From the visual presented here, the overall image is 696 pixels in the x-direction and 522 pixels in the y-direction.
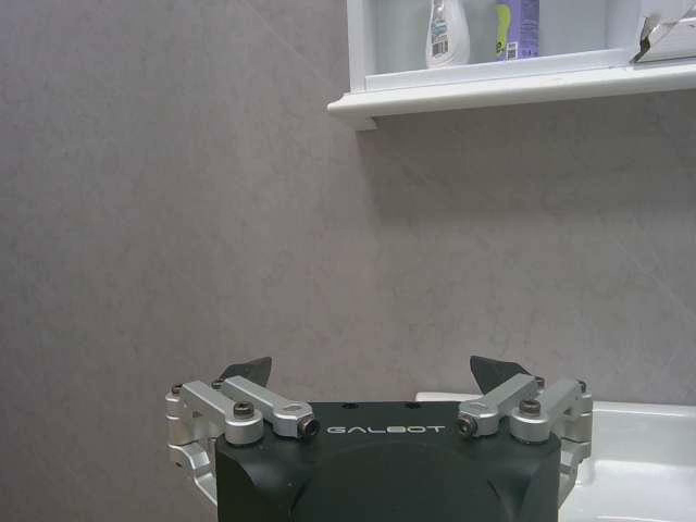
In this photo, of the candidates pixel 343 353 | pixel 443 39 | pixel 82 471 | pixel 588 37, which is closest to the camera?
pixel 443 39

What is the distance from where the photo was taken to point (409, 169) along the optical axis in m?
0.565

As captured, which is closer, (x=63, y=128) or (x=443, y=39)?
(x=443, y=39)

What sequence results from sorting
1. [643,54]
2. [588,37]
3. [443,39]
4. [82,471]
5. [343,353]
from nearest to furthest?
[643,54] → [443,39] → [588,37] → [343,353] → [82,471]

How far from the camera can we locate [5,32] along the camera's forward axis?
2.210 ft

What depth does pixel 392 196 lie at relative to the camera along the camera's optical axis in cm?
57.6

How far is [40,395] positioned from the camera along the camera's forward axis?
779mm

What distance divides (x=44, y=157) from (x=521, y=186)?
2.431 ft

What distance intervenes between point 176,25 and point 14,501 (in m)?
0.941

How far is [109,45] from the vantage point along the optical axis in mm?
637

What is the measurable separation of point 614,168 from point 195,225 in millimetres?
576

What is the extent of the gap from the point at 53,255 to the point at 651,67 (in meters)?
0.866

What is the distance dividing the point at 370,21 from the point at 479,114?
17.3cm

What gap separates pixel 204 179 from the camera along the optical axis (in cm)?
63.6

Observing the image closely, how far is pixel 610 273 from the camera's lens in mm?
527

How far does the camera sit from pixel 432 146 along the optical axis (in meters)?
0.554

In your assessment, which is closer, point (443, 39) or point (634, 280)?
point (443, 39)

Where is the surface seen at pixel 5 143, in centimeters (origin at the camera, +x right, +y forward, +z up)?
(-57.6, 70.8, 20.5)

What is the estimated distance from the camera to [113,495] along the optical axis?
77.9 cm

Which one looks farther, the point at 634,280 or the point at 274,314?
the point at 274,314

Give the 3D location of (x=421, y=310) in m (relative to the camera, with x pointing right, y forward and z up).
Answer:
(0.099, 0.591, -0.062)

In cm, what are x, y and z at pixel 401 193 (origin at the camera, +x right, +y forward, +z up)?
(7.0, 57.2, 9.7)

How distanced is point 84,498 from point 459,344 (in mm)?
761
